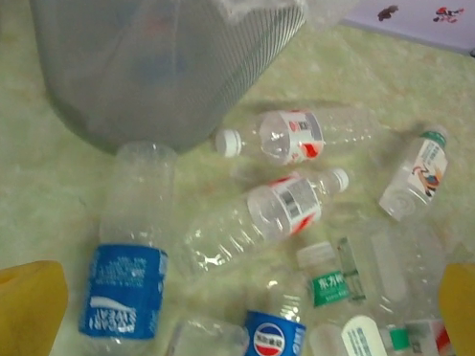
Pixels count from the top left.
(1) Two claims: the blue-capped bottle located at (123, 305) is to the left of the small bottle located at (280, 136), or the blue-capped bottle located at (123, 305) is to the right of the small bottle located at (280, 136), from the camera's view. Which direction appears in the true claim: left or right?
Solution: Left.
(2) If a flashlight at the small bottle located at (280, 136) were aimed straight at the blue-capped bottle located at (123, 305), which way across the photo would its beam point, right or left?
Solution: Left.
(3) Would the camera flash's light be stronger by the time it reached the small bottle located at (280, 136) than at the blue-capped bottle located at (123, 305)?
Solution: No.
(4) When handing tools across in bottom-to-top image order, which of the blue-capped bottle located at (123, 305) or the small bottle located at (280, 136) passes over first?
Solution: The blue-capped bottle.
